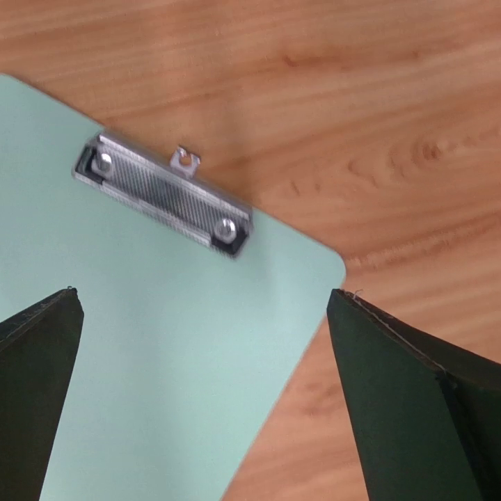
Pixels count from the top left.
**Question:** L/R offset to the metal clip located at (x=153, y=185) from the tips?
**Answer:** Estimate: 0.03 metres left.

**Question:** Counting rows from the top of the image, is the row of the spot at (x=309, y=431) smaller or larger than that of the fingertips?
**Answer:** The row number is larger for the spot at (x=309, y=431).

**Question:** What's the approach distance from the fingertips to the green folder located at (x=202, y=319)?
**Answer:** Something like 0.05 metres.

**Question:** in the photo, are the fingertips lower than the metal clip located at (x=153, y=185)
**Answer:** Yes.

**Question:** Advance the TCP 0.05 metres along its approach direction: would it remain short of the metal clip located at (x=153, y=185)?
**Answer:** Yes

